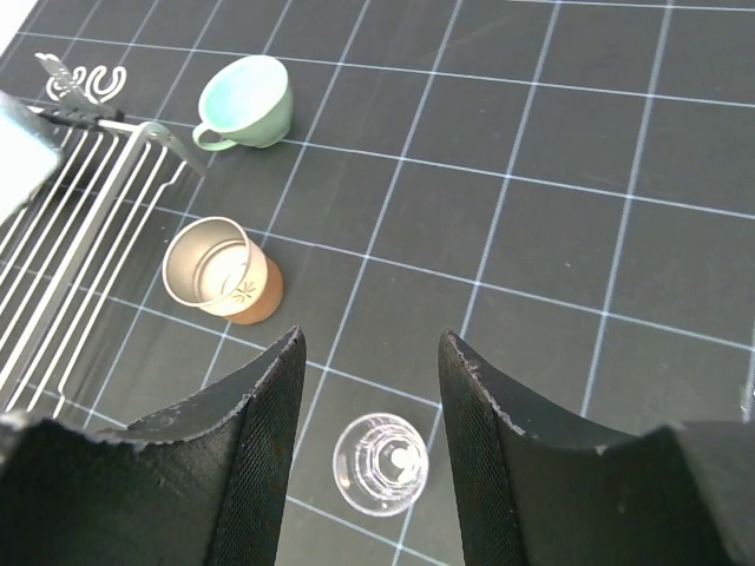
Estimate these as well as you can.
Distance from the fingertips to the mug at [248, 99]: 424 mm.
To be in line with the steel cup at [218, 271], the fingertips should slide 148 mm to the left.
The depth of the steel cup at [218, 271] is 430 mm.
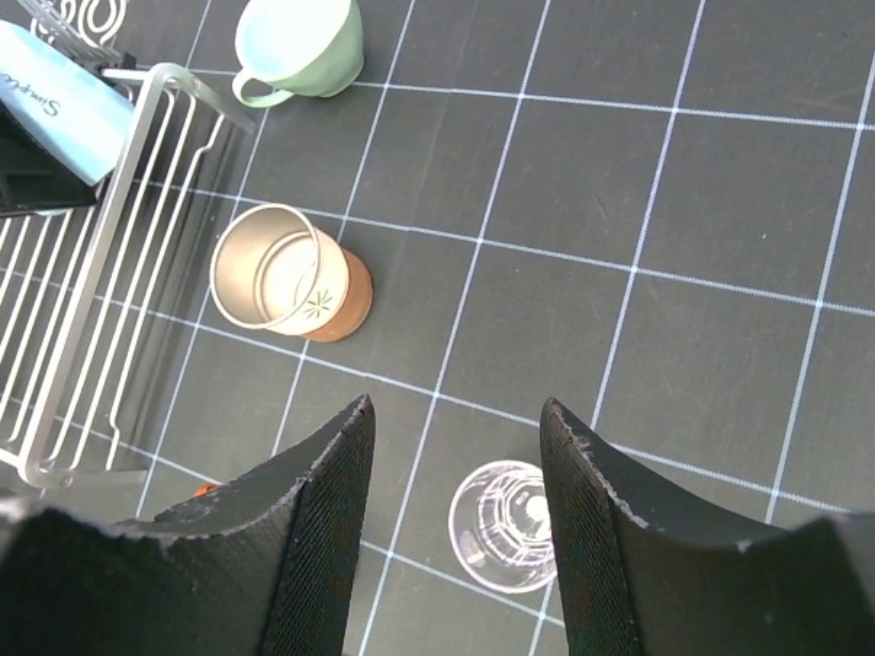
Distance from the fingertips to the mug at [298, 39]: 397 mm.
